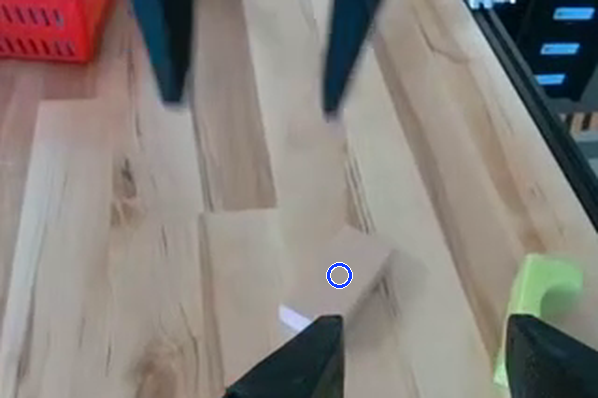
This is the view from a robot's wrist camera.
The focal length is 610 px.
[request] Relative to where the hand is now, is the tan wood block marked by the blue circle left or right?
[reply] Left.
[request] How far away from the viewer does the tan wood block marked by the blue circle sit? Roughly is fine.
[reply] 30 centimetres.
